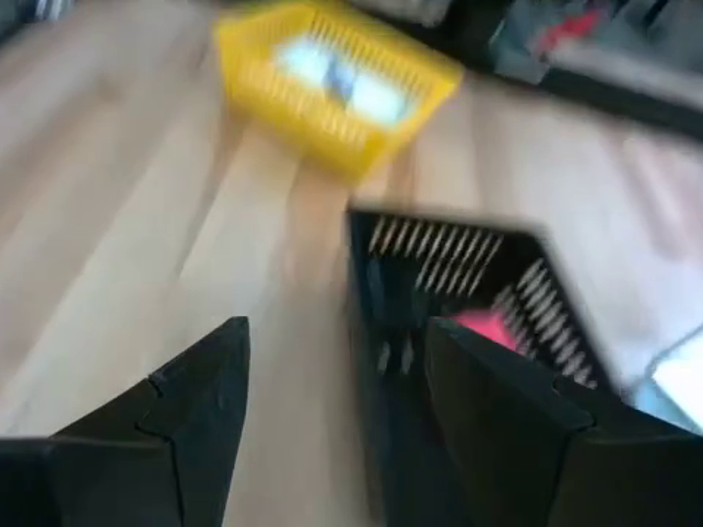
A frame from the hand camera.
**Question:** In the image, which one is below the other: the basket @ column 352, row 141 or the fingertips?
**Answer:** the fingertips

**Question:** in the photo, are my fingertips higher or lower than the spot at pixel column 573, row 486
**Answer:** higher

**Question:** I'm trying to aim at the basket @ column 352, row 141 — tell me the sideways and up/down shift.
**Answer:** right by 21 millimetres; up by 21 millimetres

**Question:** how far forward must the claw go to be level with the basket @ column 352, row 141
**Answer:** 226 millimetres

